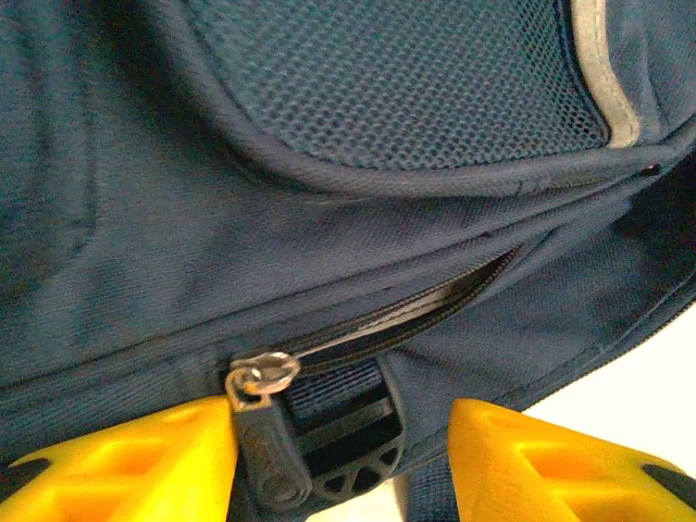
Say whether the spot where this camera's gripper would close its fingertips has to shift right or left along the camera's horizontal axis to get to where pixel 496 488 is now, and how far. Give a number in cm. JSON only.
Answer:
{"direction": "right", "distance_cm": 2.4}

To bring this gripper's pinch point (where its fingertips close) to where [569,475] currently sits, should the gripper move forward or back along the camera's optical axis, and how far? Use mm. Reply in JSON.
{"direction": "back", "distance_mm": 22}

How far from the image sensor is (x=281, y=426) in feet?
0.28

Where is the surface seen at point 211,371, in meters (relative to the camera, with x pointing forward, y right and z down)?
(0.081, -0.025, 0.020)

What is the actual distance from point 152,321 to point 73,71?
0.04 metres

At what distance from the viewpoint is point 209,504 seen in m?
0.07

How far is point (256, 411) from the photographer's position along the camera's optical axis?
0.271 ft

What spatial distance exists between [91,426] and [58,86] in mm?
56

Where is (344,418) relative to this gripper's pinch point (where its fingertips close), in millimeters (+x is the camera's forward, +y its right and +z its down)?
(1, 0, 0)

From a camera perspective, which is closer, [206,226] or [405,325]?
[206,226]

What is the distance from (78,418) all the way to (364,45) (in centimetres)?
8.1

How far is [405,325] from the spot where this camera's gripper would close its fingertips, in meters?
0.03

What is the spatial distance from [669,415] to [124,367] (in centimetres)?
21.8

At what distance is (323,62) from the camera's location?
0.07m

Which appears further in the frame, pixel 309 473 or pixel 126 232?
pixel 309 473

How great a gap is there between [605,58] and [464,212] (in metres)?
0.05

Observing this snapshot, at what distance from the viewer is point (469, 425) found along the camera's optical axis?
8.1 cm

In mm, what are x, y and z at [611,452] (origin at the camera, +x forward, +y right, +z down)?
(67, 43, 30)

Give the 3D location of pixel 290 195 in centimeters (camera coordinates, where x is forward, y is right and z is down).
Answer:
(7.5, -0.9, -1.2)

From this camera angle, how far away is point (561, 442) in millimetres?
71

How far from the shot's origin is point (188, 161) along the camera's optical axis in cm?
6.9

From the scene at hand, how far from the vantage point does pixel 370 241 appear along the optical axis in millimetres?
82

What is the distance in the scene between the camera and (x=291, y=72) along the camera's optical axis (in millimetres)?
67

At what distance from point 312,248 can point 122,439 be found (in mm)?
46
